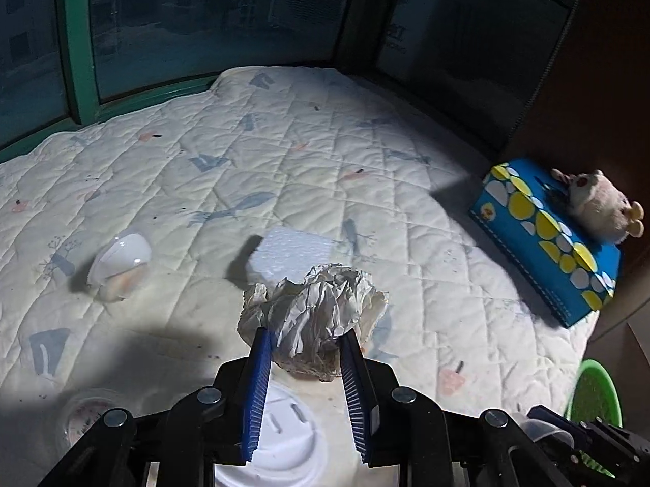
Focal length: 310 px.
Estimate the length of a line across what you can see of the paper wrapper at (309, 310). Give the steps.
Real size: about 5.0 cm
Edge pixels: (279, 365), (335, 264)
Size in pixels = sqrt((335 - 279)^2 + (365 - 264)^2) = 115 px
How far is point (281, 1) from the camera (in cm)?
47.1
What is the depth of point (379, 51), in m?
0.675
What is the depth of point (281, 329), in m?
0.122
